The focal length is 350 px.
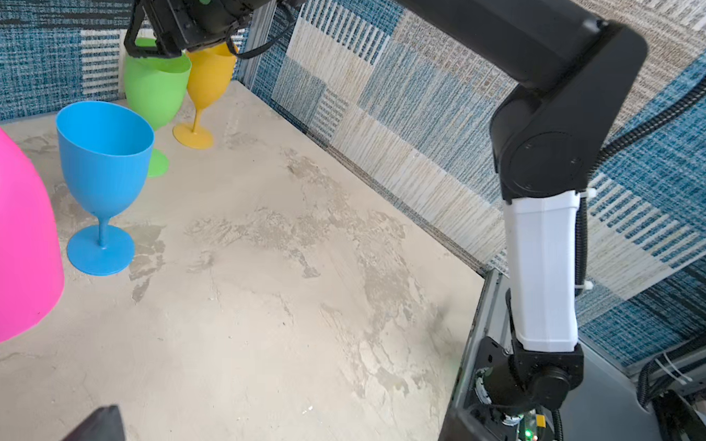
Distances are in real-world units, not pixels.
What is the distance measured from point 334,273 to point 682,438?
617 mm

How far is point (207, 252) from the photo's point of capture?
1.510 ft

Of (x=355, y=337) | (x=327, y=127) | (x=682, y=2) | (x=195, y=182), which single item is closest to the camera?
(x=355, y=337)

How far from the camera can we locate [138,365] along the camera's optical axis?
32.3cm

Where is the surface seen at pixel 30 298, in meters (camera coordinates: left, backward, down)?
(0.168, -0.151, 0.038)

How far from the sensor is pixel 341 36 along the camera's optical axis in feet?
2.537

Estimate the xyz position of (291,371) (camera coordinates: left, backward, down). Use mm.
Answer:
(78, -414, 171)

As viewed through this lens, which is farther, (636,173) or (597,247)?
(597,247)

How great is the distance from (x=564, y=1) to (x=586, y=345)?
0.703 meters

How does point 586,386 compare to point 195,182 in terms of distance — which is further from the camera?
point 586,386

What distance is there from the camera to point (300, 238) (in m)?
0.577

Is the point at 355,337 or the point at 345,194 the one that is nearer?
the point at 355,337

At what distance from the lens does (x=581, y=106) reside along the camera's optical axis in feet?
1.005

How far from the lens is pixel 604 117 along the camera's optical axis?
1.012ft

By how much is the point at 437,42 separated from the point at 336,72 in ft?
0.714

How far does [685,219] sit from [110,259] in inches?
33.37

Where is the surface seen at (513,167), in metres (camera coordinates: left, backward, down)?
(-0.130, -0.334, -0.042)

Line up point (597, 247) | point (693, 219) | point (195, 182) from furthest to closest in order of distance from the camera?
point (597, 247) > point (693, 219) > point (195, 182)

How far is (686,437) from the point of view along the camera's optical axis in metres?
0.693

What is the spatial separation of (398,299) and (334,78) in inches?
19.20

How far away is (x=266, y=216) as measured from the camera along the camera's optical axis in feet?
1.875

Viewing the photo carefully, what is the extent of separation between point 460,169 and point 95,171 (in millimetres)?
667

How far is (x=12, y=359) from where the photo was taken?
0.869 feet
